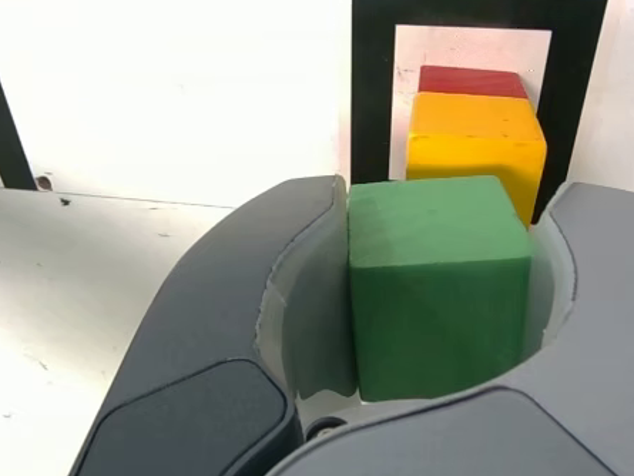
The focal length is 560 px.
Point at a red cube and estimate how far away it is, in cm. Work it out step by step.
Position in the image: (472, 79)
Opposite edges: (420, 78), (525, 85)
Apparent size = √((525 − 420)² + (85 − 78)²) = 105 px
Real size ≈ 4.0 cm
Distance from the camera = focal length × real size ÷ apparent size = 560 × 4.0 ÷ 105 = 21.3 cm
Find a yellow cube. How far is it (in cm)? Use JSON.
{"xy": [475, 156], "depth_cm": 16.3}
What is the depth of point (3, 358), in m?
0.376
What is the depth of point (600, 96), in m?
0.227
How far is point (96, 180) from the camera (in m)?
0.287
